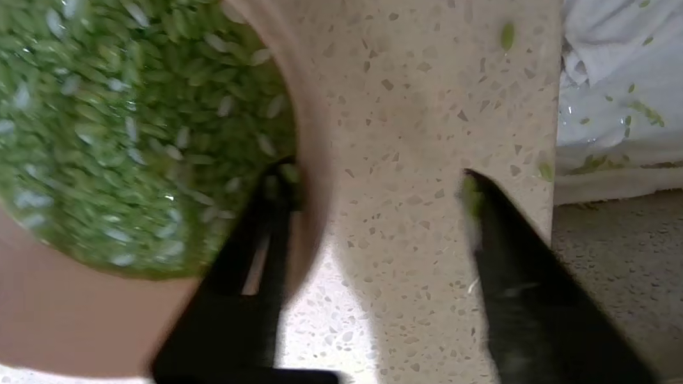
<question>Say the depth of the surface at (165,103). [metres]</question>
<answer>0.119</answer>
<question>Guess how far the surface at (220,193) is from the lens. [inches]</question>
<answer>5.1</answer>
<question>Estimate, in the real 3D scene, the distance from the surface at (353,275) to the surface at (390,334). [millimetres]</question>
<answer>34</answer>
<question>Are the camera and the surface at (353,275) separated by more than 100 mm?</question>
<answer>yes</answer>
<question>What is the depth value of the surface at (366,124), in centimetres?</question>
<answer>14.2</answer>
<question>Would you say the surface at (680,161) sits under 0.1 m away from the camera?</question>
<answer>no</answer>
